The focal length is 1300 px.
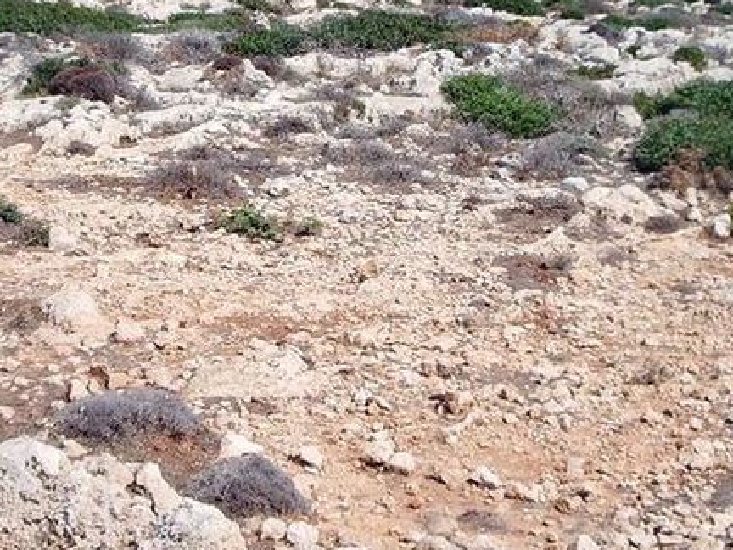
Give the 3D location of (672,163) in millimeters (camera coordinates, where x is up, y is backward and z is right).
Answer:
(1064, -12419, 2917)

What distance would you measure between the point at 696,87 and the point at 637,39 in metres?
6.18

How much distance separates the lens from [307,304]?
8761 mm

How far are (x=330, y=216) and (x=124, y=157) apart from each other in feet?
8.44

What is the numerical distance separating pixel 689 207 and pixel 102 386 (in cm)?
633

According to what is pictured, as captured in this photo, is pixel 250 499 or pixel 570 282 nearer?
pixel 250 499

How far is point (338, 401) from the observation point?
7.29 m

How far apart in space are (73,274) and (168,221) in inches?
59.5

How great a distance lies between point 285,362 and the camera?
7.60m

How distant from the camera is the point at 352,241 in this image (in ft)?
33.3

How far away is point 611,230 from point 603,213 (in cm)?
29

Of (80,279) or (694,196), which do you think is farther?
(694,196)

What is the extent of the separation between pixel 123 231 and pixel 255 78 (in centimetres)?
653

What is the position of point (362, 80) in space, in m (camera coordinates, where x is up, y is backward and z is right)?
(2.54, -16.82, -0.05)

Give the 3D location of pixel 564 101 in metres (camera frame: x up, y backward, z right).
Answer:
(2.04, -15.14, 2.31)

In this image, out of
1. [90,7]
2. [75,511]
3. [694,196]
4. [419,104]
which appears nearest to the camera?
[75,511]

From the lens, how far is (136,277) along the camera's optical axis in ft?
29.4

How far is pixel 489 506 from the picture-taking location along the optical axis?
6396 mm

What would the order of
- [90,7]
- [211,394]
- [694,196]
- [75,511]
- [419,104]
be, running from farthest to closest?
1. [90,7]
2. [419,104]
3. [694,196]
4. [211,394]
5. [75,511]

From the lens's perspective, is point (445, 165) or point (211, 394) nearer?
point (211, 394)

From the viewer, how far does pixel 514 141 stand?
1353 centimetres

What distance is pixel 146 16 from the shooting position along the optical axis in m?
23.4

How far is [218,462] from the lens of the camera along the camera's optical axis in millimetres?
6166
